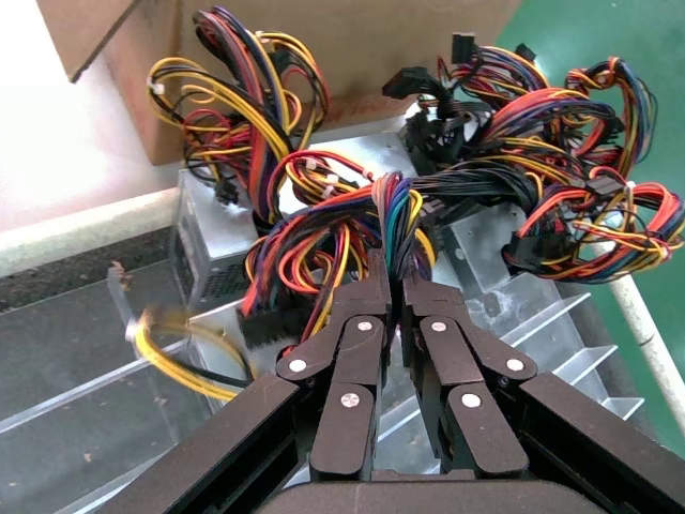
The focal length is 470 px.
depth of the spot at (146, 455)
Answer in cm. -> 34.0cm
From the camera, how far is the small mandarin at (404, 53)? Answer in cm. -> I can't find the small mandarin in this picture.
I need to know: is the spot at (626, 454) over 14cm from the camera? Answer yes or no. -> No
